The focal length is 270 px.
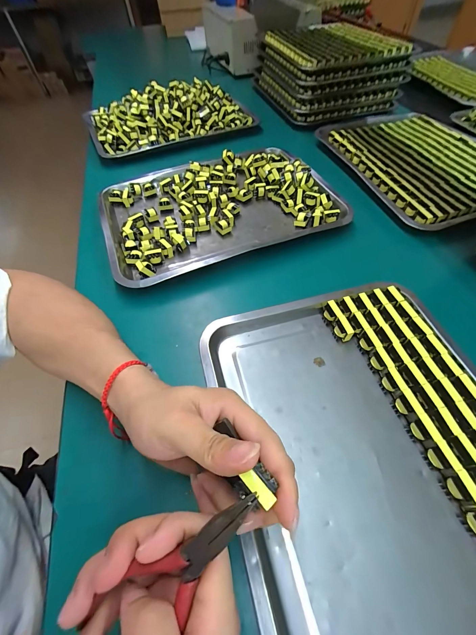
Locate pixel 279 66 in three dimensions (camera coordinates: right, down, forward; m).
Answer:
(0.111, -0.675, 0.719)

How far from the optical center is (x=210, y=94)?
0.641 metres

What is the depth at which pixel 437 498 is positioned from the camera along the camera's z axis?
0.767 feet

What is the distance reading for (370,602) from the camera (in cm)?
19.7

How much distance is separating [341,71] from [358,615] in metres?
0.877

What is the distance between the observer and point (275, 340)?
32.5cm

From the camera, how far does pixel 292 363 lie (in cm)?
30.8

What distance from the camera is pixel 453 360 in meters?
0.281

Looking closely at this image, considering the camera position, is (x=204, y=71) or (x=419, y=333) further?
(x=204, y=71)

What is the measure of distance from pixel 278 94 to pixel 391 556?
93.0cm

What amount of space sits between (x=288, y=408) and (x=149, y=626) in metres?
0.189

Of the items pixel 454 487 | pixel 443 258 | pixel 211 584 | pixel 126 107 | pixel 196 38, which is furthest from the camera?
pixel 196 38

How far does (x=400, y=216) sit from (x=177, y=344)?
422 millimetres

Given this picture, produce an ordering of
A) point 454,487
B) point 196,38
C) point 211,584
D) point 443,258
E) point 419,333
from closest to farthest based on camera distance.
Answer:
1. point 211,584
2. point 454,487
3. point 419,333
4. point 443,258
5. point 196,38

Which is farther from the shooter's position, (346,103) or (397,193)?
(346,103)

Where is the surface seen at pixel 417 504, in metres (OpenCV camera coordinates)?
(0.157, 0.163, 0.233)

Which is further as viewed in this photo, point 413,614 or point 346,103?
point 346,103

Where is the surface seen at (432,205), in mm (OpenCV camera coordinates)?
(313, -181, 430)

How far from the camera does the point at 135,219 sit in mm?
434

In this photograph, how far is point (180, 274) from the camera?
35.8 cm

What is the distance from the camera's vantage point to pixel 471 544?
0.215m

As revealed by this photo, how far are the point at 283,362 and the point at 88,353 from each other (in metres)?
0.202

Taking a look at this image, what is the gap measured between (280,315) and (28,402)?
0.546m
